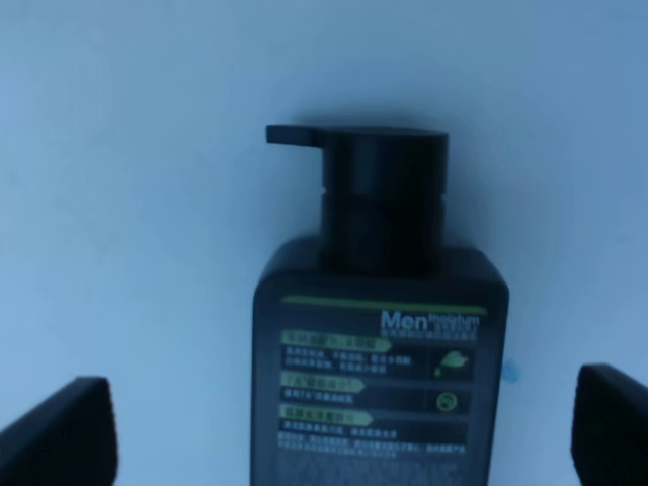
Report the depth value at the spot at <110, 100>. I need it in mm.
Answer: I'd estimate 178 mm.
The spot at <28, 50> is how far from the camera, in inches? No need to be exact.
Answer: 7 in or so.
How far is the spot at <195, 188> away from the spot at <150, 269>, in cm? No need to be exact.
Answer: Around 3 cm, point to point.
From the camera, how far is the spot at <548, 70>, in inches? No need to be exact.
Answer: Around 7 in.
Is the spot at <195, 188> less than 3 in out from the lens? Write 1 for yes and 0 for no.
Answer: 0
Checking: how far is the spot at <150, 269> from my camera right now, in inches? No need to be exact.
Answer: It's about 7 in away.
